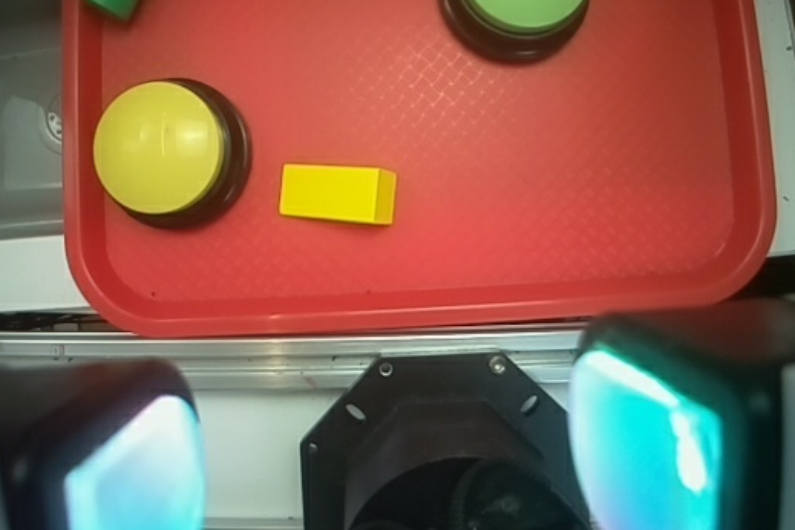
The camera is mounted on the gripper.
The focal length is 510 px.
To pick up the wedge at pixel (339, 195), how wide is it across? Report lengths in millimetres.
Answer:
Maybe 30 mm.
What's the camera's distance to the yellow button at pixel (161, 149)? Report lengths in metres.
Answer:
Roughly 0.264 m.
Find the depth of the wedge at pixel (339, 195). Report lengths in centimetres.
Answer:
Roughly 27.8 cm from the viewpoint.
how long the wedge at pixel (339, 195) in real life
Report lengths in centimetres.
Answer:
That's around 6.5 cm.
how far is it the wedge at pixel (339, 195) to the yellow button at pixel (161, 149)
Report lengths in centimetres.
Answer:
It's about 9.7 cm.
